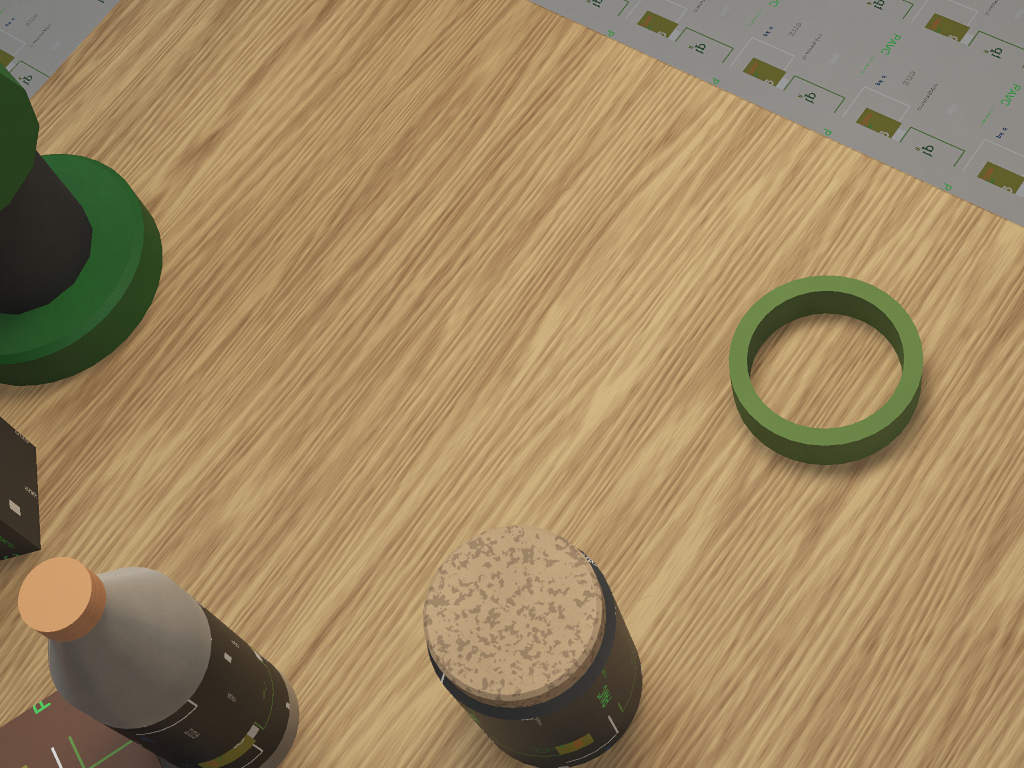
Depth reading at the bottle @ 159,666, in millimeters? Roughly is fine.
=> 629 mm
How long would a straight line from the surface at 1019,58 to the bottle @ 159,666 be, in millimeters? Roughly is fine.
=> 1440 mm
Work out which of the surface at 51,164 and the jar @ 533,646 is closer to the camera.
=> the jar @ 533,646
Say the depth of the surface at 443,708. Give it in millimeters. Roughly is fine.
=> 752 mm
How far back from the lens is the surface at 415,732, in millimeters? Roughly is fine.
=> 749 mm
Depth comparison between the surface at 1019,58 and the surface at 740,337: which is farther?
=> the surface at 1019,58
